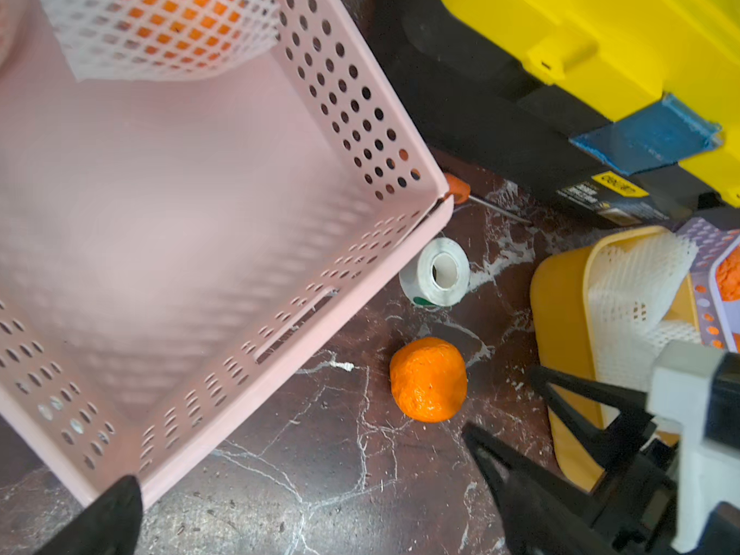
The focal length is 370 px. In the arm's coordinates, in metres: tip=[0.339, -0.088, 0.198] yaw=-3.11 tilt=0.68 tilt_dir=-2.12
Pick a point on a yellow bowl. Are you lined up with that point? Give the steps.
Yellow bowl: pixel (558, 318)
Going straight down, the gripper lands at: (243, 405)
Error right in the image ≈ 0.297 m
Error up in the image ≈ 0.038 m
Image right, in the arm's axes = (cos(yaw), sin(yaw)) = (cos(-3.11), sin(-3.11)) = (-1.000, -0.032)
Image up, in the arm's axes = (-sin(yaw), cos(yaw)) = (0.032, -1.000)
Move = error right × image right + error up × image up = 0.297 × (-1.000, -0.032) + 0.038 × (0.032, -1.000) = (-0.296, -0.048) m
Goal = tip + move = (0.339, -0.088) + (-0.296, -0.048) = (0.043, -0.136) m
Length of the move = √((-0.296)² + (-0.048)²) = 0.300 m
Lined up (within 0.02 m)? 0.300 ≥ 0.02, so no
